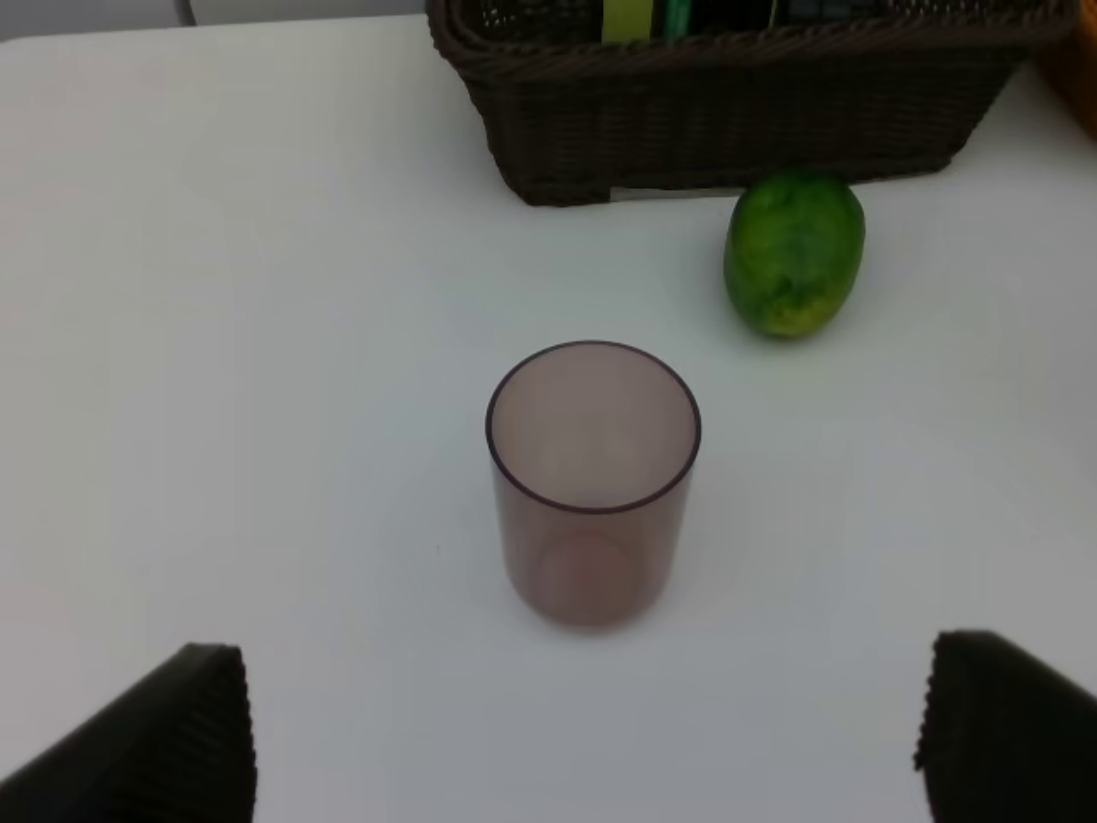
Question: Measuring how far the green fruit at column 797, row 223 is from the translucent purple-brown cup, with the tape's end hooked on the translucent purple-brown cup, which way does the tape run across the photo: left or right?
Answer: right

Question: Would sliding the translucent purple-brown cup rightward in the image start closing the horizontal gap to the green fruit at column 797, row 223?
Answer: yes

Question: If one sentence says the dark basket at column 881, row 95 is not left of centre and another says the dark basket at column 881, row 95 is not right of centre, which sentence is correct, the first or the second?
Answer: the first

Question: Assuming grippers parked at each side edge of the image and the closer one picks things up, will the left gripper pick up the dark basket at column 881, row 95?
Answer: no

